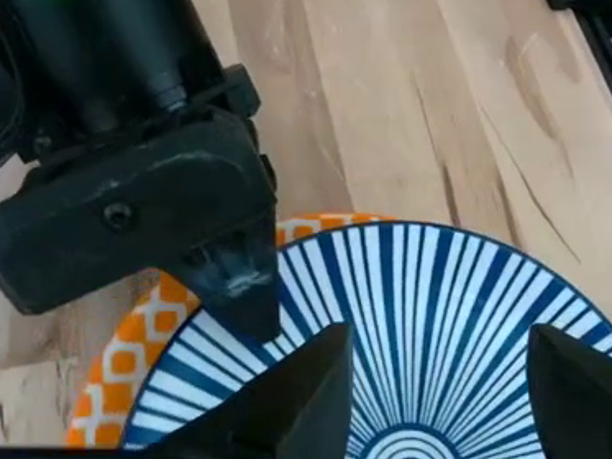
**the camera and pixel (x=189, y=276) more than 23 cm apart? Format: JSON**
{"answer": false}

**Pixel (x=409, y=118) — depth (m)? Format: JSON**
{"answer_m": 0.305}

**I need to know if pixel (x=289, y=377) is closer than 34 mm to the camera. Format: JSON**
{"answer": false}

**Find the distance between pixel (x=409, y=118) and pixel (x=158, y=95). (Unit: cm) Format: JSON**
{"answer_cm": 18.0}

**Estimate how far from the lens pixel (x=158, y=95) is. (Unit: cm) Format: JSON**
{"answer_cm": 15.8}

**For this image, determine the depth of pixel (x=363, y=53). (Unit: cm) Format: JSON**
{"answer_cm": 32.3}

